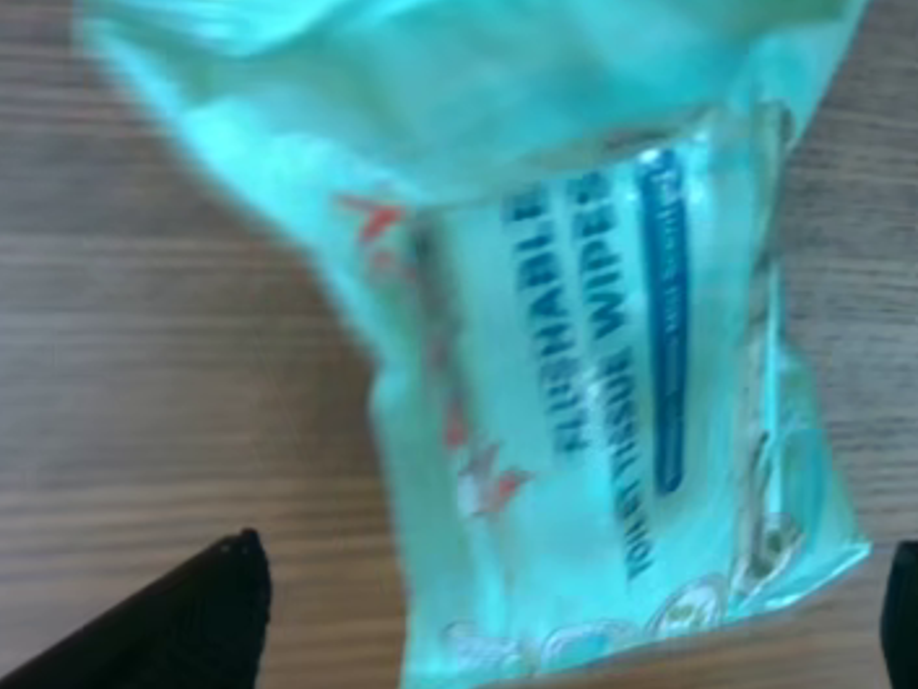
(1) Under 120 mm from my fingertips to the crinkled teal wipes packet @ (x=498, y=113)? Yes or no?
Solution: yes
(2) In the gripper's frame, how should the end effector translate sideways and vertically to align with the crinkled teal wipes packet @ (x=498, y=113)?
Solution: left 7 mm and up 51 mm
